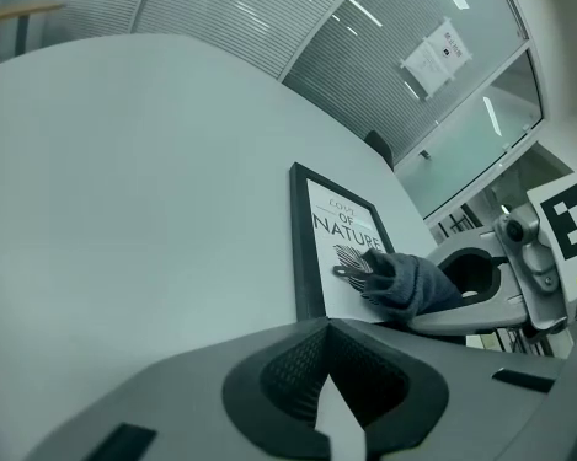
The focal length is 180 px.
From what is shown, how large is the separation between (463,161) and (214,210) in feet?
8.495

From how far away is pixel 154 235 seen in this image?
101mm

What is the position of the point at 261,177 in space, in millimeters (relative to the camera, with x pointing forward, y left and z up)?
(183, 28, 52)

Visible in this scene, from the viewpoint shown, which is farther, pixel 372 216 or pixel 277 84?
pixel 277 84

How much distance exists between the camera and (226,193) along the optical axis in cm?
14.8

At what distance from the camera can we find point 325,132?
17.06 inches

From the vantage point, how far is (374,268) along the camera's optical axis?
0.140 meters

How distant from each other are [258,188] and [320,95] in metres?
1.206

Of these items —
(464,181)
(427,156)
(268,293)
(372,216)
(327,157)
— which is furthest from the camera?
(427,156)

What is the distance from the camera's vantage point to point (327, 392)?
0.088m

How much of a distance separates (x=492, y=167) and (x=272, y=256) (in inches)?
103.73

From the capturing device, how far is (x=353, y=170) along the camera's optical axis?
0.364m

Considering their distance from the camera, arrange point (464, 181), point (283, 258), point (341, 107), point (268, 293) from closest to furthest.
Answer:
point (268, 293) < point (283, 258) < point (341, 107) < point (464, 181)

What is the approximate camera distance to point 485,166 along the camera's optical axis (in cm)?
132.2

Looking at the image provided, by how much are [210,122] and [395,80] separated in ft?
4.389

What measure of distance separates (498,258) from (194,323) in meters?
0.222

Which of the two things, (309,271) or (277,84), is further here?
(277,84)

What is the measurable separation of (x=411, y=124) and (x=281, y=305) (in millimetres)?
1604

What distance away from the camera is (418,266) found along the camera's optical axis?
0.371ft

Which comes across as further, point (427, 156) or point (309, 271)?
point (427, 156)

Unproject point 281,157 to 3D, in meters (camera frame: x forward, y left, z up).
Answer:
(0.227, 0.011, 0.091)

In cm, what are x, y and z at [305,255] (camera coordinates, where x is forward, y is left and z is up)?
(14.2, -1.3, -1.9)

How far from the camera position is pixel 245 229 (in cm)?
13.7
